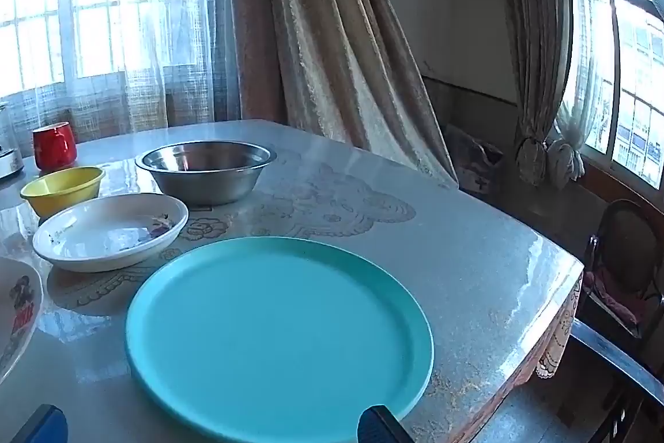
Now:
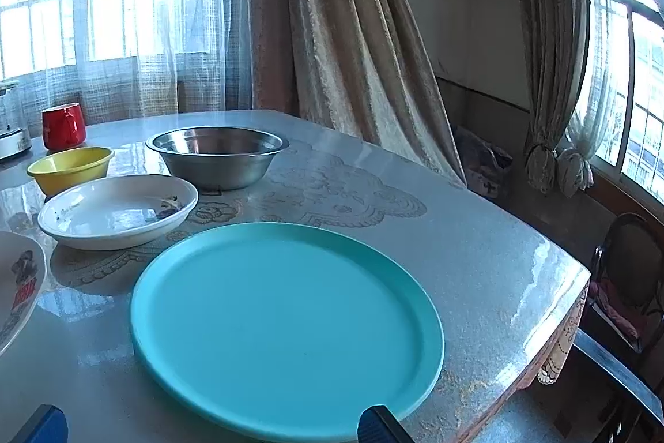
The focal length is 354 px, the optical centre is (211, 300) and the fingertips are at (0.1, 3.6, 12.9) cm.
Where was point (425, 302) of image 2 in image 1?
[414, 308]
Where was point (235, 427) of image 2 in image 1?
[230, 441]
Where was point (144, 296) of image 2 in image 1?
[139, 316]
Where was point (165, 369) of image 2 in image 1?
[160, 387]
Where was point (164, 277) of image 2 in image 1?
[158, 296]
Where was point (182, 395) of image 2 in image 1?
[178, 412]
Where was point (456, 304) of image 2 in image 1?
[447, 308]
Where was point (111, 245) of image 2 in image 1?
[105, 266]
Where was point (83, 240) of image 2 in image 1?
[77, 263]
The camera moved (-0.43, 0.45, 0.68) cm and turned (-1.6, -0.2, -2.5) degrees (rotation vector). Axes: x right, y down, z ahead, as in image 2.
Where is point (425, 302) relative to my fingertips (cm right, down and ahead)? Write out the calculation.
Same point in image 1: (414, 308)
Lens distortion: too large to triangulate
Depth ≈ 20.9 cm
Right of the camera ≈ 14.5 cm
Down from the camera ≈ 0.1 cm
Offset = (right, down, depth) - fingertips = (14.5, 0.1, 20.9) - (0.1, 3.6, 12.9) = (14.4, -3.5, 8.0) cm
If I closed now, would that point be between the fingertips? no
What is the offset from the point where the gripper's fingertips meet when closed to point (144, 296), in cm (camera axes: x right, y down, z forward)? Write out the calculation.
Same point in image 1: (139, 316)
Lens distortion: small
Corrected for the turn = (139, 316) rotated by (1.6, 0.2, 2.5) degrees = (140, 303)
Shift in y = 303 - 296 = 7 px, too small to triangulate
Depth ≈ 22.0 cm
Right of the camera = (x - centre x) × depth / focal length = (144 - 211) × 22.0 / 354 = -4.2 cm
Down from the camera = (y - centre y) × depth / focal length = (296 - 300) × 22.0 / 354 = -0.2 cm
Offset = (right, down, depth) - fingertips = (-4.2, -0.2, 22.0) - (0.1, 3.6, 12.9) = (-4.3, -3.8, 9.1) cm
If I closed now, would that point be between the fingertips? no
